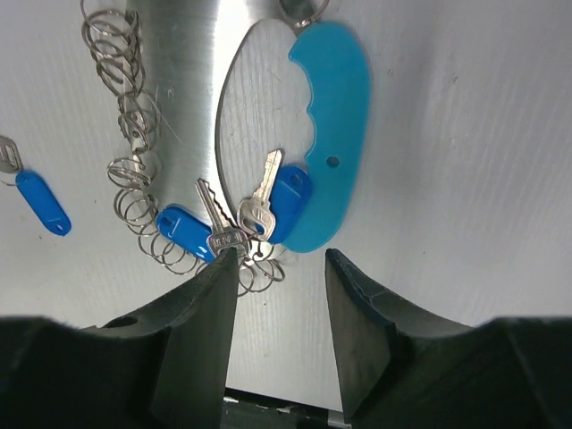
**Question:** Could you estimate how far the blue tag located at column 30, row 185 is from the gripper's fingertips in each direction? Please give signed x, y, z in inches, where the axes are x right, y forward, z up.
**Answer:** (-6.4, 2.9, 1.4)

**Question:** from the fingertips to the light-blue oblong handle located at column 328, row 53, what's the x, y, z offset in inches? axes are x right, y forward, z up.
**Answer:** (0.8, -0.1, 3.4)

